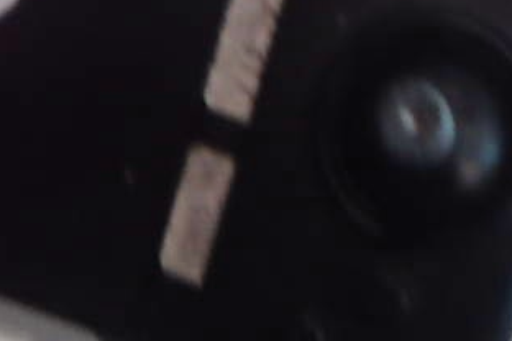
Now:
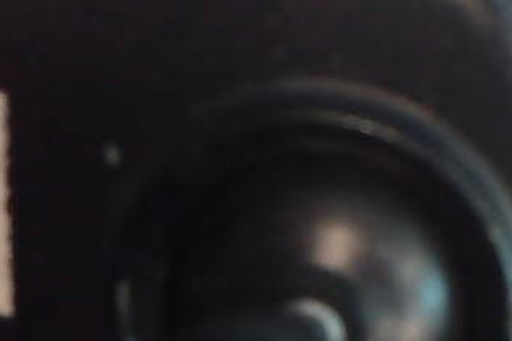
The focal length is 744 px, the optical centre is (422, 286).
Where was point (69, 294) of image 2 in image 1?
[290, 89]
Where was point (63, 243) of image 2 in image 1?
[293, 59]
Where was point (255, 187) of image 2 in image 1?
[414, 45]
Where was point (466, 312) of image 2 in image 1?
out of view
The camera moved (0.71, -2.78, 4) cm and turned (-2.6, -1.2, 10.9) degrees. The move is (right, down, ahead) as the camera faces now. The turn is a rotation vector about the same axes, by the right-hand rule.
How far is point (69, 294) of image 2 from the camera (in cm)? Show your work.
In image 1: (290, 89)
Lens distortion: small
Corrected for the turn = (290, 89) rotated by (2.6, 1.2, -10.9) degrees = (266, 81)
Parallax in y = 81 - 294 = -213 px
Pixels from centre = 81 - 286 = -205 px
Depth = (focal length * move down - pixels from centre * move ahead) / parallax = (744 * (-2.78) - (-205) * 4) / (-213) = (-2068.32 - (-820)) / (-213) = -1248.32 / (-213) = 5.9 cm
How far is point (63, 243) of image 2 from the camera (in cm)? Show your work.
In image 1: (293, 59)
Lens distortion: small
Corrected for the turn = (293, 59) rotated by (2.6, 1.2, -10.9) degrees = (263, 50)
Parallax in x = 263 - 63 = 200 px
Pixels from centre = 263 - 422 = -159 px
Depth = (focal length * move right - pixels from centre * move ahead) / parallax = (744 * 0.71 - (-159) * 4) / 200 = (528.24 - (-636)) / 200 = 1164.24 / 200 = 5.8 cm
